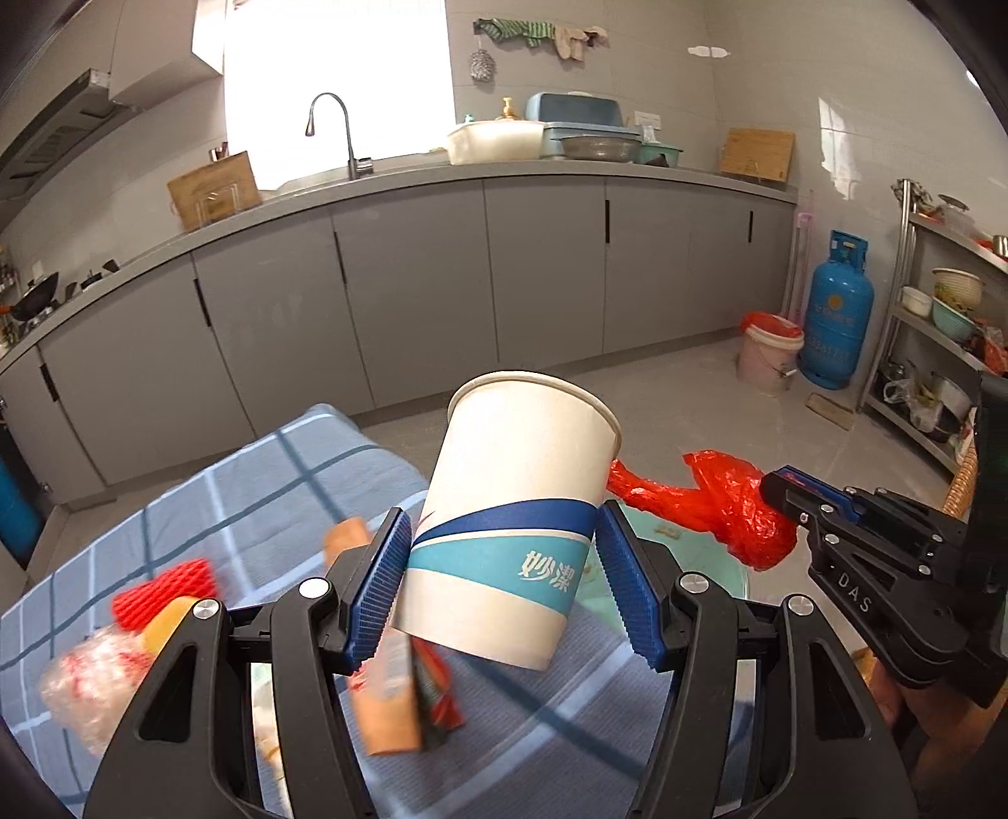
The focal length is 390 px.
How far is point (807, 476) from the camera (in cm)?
15.6
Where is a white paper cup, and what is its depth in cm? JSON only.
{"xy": [505, 530], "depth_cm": 9.8}
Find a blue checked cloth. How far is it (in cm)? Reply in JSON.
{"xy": [558, 743], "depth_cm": 15.5}
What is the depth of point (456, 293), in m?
1.107
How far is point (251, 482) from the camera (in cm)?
35.0
